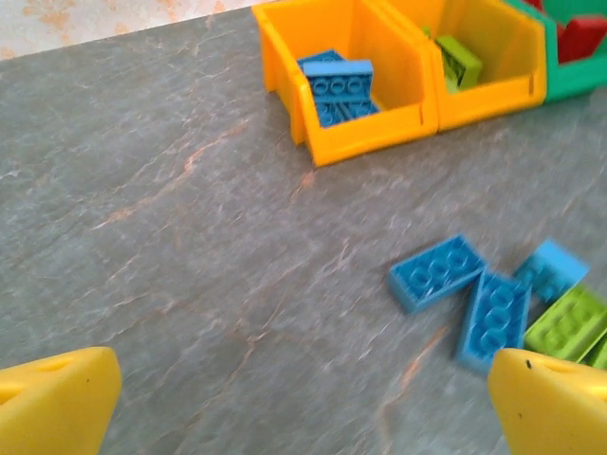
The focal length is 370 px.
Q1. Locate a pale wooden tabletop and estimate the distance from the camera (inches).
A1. not found

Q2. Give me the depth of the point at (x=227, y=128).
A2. ~15in

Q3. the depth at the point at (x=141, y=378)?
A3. ~9in

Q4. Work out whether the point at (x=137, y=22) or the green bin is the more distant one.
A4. the point at (x=137, y=22)

